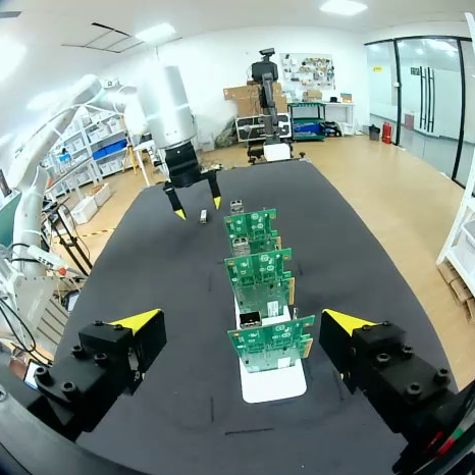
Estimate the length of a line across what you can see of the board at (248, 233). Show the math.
Real size: about 5.7 cm
Edge pixels: (228, 237), (271, 229)
Size in the image = sqrt((271 - 228)^2 + (237 - 229)^2) = 44 px
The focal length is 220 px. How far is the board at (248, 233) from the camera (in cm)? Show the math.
Depth = focal length * real size / size in the image = 220 * 5.7 / 44 = 28.5 cm
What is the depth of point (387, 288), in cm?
30.1
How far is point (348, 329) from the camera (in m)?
0.080
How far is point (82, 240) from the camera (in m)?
2.074
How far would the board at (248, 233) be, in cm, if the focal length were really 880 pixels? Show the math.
Depth = focal length * real size / size in the image = 880 * 5.7 / 44 = 114.0 cm
